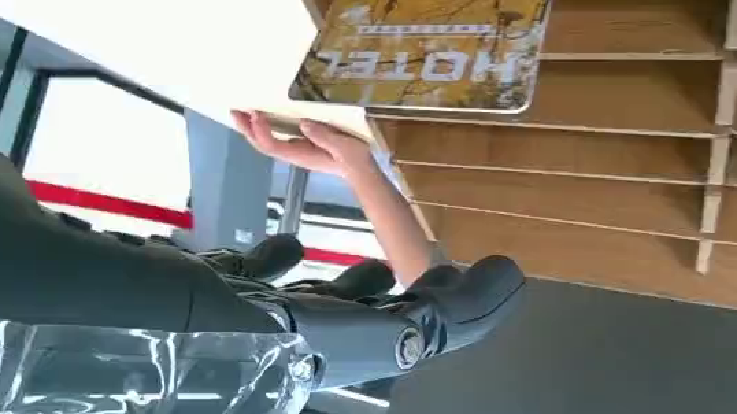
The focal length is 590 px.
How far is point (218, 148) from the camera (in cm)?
146.7
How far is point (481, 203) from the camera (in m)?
0.216
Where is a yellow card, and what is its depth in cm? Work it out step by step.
Location: (421, 47)
Endpoints: (313, 46), (540, 46)
Size in pixels = 540 − 313 = 227 px
True size ≈ 5.3 cm
Distance = focal length × true size / size in pixels = 590 × 5.3 / 227 = 13.8 cm
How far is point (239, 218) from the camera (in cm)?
148.5
